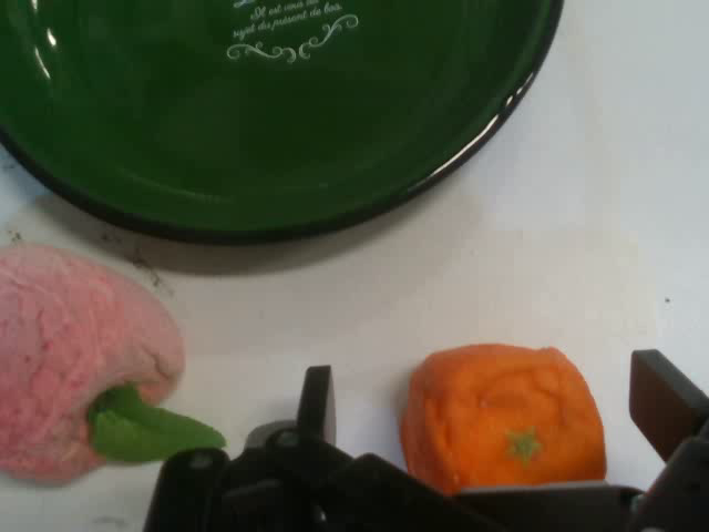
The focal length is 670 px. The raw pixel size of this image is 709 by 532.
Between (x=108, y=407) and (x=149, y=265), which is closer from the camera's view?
(x=108, y=407)

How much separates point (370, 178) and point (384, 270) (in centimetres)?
3.4

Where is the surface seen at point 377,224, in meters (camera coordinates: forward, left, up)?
(0.251, -0.008, 0.015)

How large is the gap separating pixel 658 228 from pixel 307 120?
0.446 feet

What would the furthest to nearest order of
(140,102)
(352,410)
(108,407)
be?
(140,102)
(352,410)
(108,407)

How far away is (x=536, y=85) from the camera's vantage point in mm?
262

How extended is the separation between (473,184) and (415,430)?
102mm

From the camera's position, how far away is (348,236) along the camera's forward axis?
250 mm

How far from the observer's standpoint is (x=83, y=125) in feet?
0.830

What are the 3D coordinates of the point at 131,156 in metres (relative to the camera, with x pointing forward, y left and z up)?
(0.251, 0.083, 0.040)

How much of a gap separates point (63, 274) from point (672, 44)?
23.6 centimetres

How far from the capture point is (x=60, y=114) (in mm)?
251

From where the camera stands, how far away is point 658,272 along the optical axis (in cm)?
24.2

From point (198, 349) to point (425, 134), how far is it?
4.49 inches

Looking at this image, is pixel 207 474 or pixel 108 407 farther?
pixel 108 407

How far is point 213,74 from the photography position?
26.4cm

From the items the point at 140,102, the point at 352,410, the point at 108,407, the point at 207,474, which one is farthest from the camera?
the point at 140,102

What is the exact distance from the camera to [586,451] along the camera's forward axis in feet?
0.583

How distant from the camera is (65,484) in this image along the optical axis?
0.759ft

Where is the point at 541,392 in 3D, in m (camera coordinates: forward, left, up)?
(0.185, -0.051, -0.035)

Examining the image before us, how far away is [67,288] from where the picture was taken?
0.189 metres

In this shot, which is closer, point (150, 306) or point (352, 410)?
point (150, 306)
